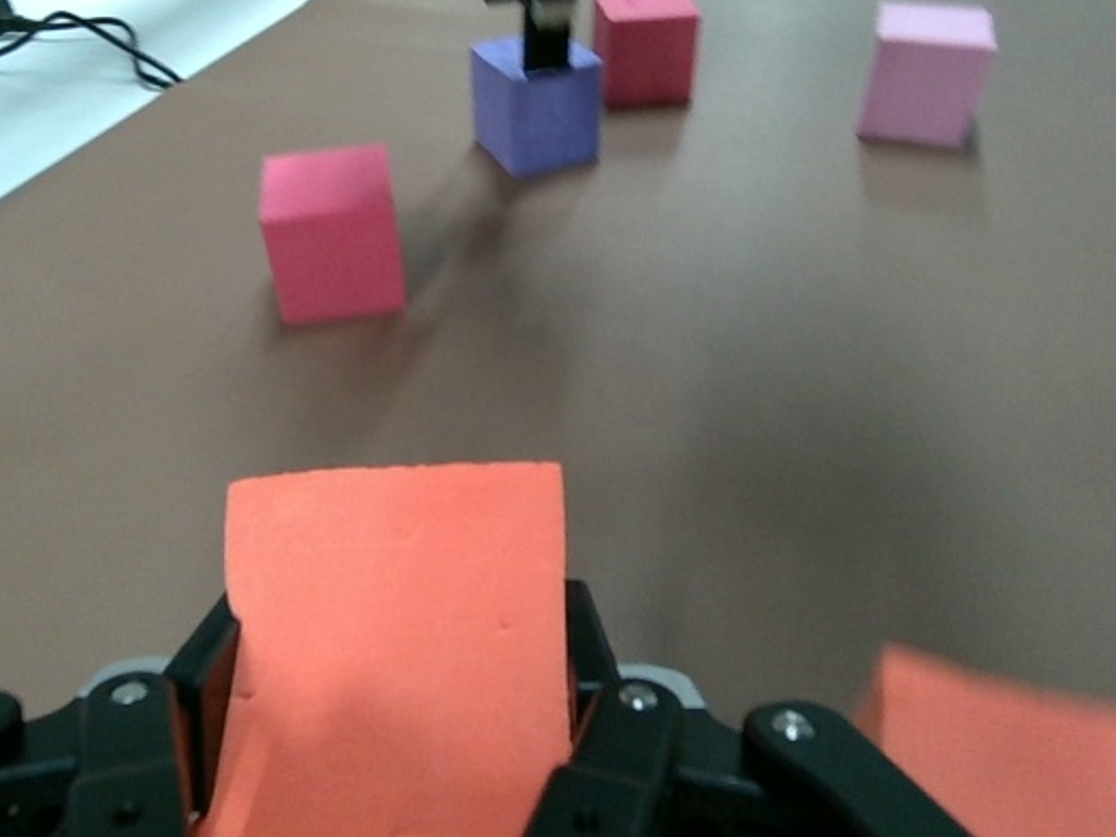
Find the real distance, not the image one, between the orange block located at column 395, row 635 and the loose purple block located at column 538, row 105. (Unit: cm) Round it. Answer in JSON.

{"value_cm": 39}

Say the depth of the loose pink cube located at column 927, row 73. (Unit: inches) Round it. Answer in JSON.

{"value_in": 19}

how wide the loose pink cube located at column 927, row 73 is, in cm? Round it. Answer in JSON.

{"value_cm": 6}

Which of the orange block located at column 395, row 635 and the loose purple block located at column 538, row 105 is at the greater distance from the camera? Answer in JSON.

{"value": "loose purple block"}

